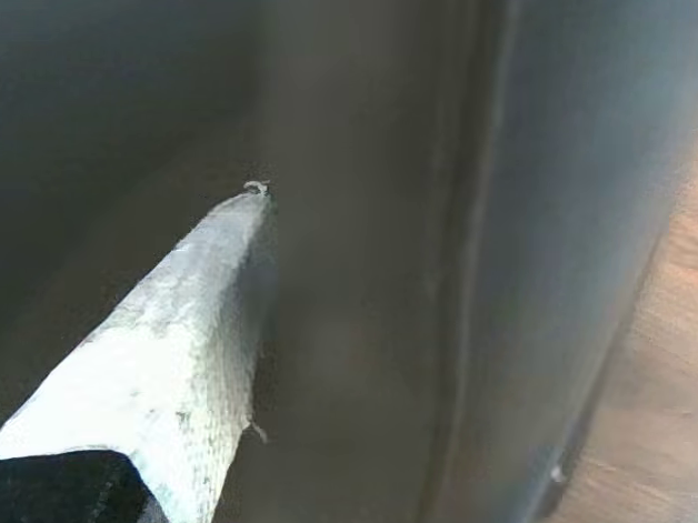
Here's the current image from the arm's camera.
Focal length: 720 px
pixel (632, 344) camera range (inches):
39
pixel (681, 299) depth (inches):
41
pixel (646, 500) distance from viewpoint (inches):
32
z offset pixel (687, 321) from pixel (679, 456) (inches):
6
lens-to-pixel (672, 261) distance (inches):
44
